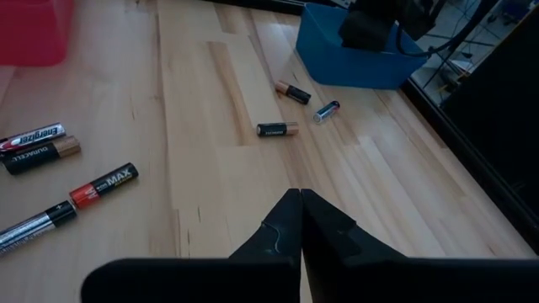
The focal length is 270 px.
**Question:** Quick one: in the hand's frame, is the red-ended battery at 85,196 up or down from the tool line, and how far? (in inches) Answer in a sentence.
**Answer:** The up/down offset of the red-ended battery at 85,196 from the tool axis, in the end effector's frame, is 1.8in down.

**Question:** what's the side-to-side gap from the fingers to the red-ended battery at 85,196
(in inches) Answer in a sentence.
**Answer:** The side-to-side move that centers the gripper on the red-ended battery at 85,196 is 6.0in to the left.

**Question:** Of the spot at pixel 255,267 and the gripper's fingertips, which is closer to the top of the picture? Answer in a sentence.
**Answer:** The gripper's fingertips are closer to the top edge than the spot at pixel 255,267.

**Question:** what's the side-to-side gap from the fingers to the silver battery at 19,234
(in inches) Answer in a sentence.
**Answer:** The side-to-side move that centers the gripper on the silver battery at 19,234 is 7.0in to the left.

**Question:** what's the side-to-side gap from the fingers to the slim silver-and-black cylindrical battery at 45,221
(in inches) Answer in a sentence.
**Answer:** The side-to-side move that centers the gripper on the slim silver-and-black cylindrical battery at 45,221 is 6.6in to the left.

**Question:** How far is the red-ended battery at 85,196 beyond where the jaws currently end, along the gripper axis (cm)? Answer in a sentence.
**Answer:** Only counting the approach direction, the red-ended battery at 85,196 is forward of the fingertip plane by 8.4cm.

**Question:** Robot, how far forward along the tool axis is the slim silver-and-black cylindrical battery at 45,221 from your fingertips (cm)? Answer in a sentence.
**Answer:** In the gripper's forward direction, the gap from the tips to the slim silver-and-black cylindrical battery at 45,221 measures 6.2cm.

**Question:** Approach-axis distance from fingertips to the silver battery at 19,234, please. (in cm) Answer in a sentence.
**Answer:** Looking down the gripper's axis, the fingertips are behind the silver battery at 19,234 by 5.3cm.

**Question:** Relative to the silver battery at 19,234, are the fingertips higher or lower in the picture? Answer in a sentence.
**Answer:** In the picture, the fingertips appear higher than the silver battery at 19,234.

